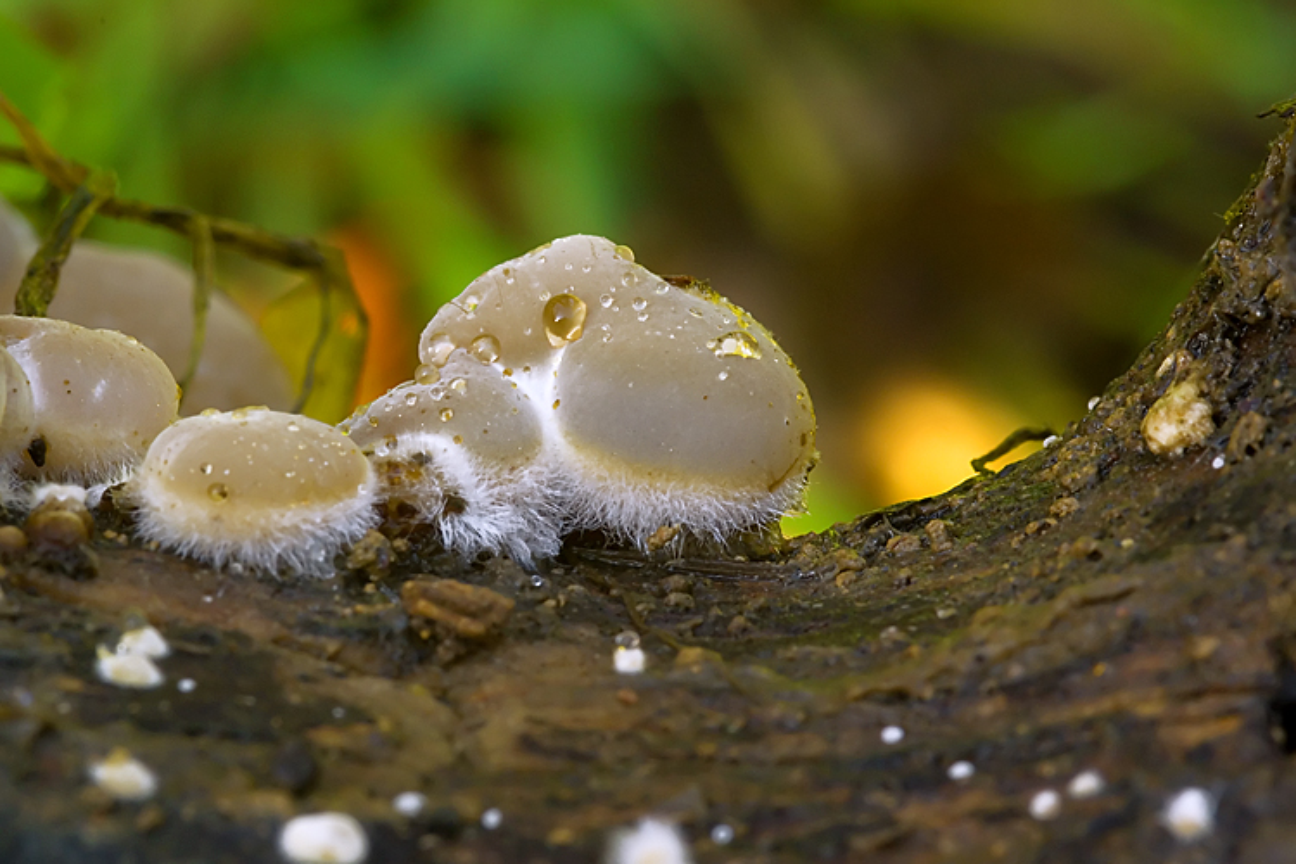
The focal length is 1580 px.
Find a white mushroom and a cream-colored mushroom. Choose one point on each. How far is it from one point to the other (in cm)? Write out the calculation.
White mushroom: at (638, 391), depth: about 4.9 cm
Cream-colored mushroom: at (254, 491), depth: about 4.5 cm
Offset across the image: about 1.1 cm
Depth offset = 4.9 - 4.5 = 0.4 cm
Distance = sqrt(offset across the image^2 + depth offset^2) = sqrt(1.1^2 + 0.4^2) = 1.2 cm
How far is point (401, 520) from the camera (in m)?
0.049
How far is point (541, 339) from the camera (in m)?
0.052
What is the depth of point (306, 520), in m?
0.046
